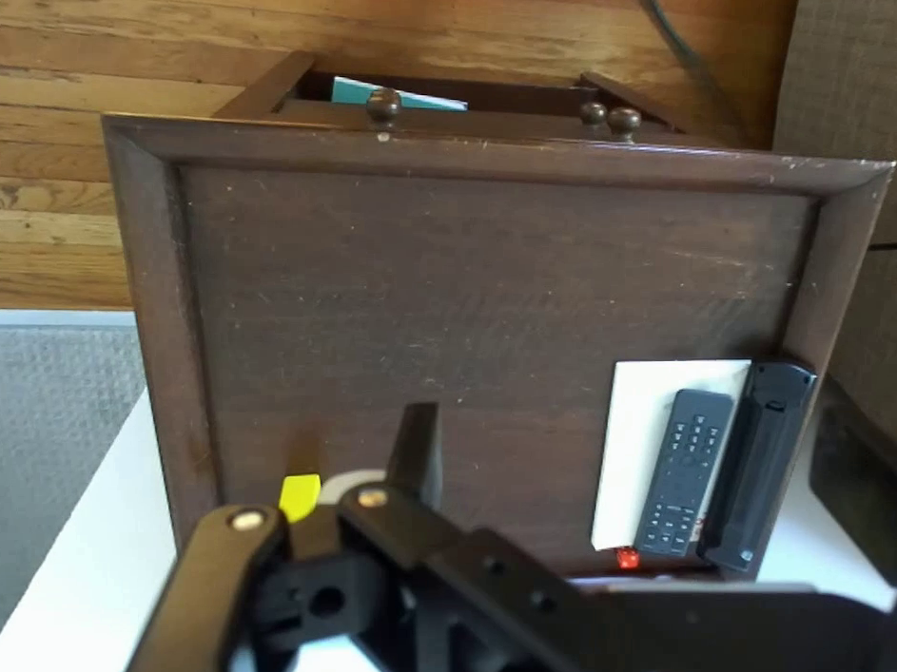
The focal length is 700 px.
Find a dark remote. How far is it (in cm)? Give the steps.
Location: (685, 474)
Opposite edges: (654, 466), (714, 483)
Size in pixels = √((714 − 654)² + (483 − 466)²) = 62 px
True size ≈ 4.9 cm
Distance = focal length × true size ÷ size in pixels = 700 × 4.9 ÷ 62 = 55.3 cm
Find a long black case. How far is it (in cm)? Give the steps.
Location: (760, 466)
Opposite edges: (726, 457), (789, 476)
Size in pixels = √((789 − 726)² + (476 − 457)²) = 66 px
True size ≈ 4.9 cm
Distance = focal length × true size ÷ size in pixels = 700 × 4.9 ÷ 66 = 52.0 cm
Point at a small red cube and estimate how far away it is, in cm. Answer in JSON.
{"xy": [628, 559], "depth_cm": 60.4}
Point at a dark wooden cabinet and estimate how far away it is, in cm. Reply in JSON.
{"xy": [468, 315], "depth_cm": 49.9}
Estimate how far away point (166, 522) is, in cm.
72.3
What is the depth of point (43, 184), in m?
1.07
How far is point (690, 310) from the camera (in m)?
0.51
